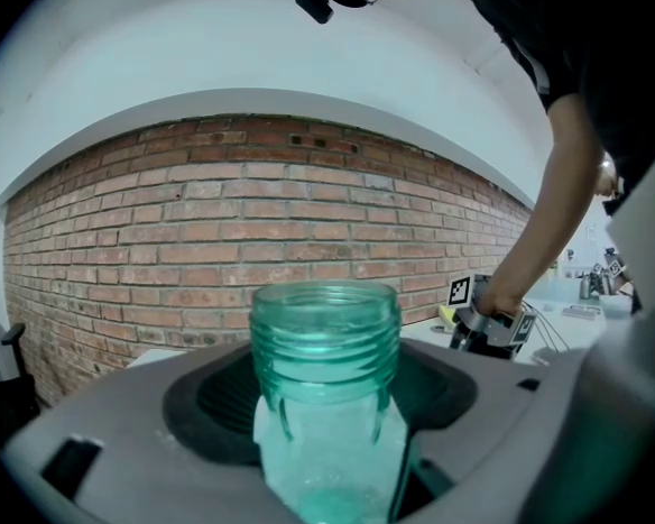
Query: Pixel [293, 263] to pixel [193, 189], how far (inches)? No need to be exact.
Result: About 14 inches apart.
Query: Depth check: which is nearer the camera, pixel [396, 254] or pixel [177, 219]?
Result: Pixel [177, 219].
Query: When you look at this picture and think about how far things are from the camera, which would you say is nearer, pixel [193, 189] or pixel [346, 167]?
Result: Pixel [193, 189] is closer to the camera.
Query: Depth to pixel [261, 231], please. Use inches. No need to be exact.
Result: Maybe 17 inches.
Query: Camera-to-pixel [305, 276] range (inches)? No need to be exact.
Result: Roughly 18 inches from the viewpoint.
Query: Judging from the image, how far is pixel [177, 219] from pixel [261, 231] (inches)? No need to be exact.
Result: Just about 10 inches.
